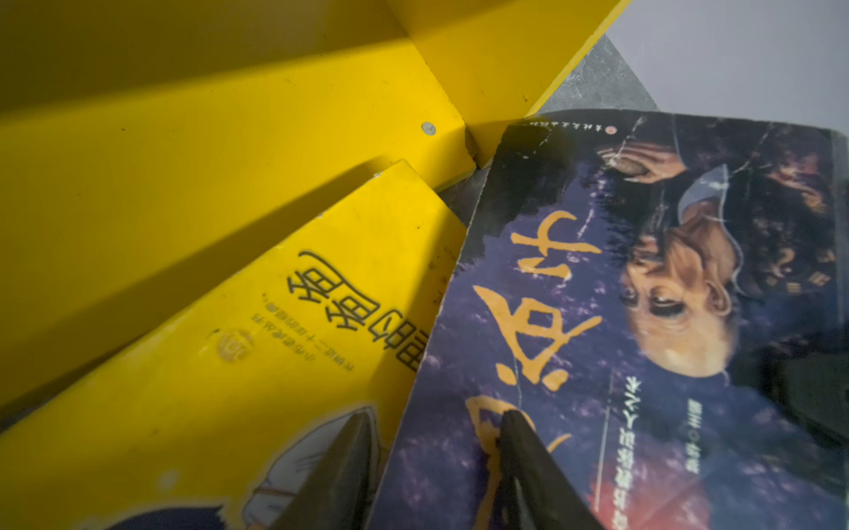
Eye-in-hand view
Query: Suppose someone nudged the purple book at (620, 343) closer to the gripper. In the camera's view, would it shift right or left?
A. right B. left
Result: B
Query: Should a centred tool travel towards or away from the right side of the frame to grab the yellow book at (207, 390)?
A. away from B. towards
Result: A
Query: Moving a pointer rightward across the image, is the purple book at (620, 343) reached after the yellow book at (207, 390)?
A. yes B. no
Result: A
